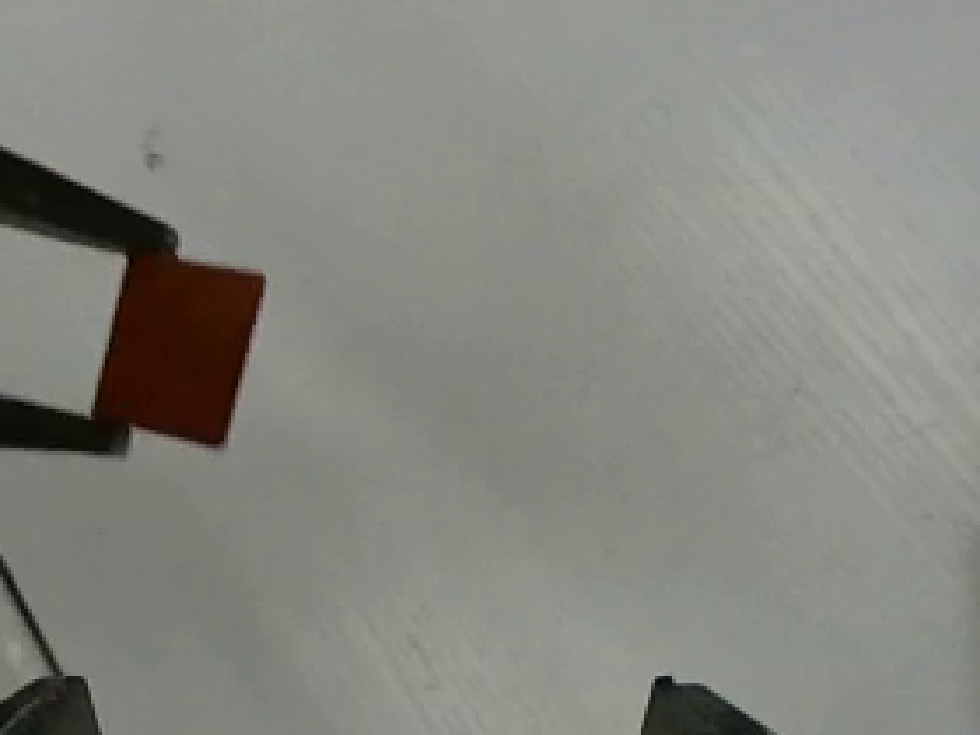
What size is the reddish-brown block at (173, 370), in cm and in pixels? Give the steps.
Real span ≈ 3.0 cm
Edge pixels: (159, 433), (198, 263)
Apparent span = √((198 - 159)² + (433 - 263)²) = 174 px
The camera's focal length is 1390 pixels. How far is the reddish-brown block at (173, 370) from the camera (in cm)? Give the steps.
Depth = focal length · real span / apparent span = 1390 · 3.0 / 174 = 24.0 cm
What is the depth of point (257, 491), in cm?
49.1
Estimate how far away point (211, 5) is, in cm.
52.5
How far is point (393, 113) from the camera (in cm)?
48.8
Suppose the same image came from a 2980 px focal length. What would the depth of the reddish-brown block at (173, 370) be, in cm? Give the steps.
Depth = focal length · real span / apparent span = 2980 · 3.0 / 174 = 51.4 cm
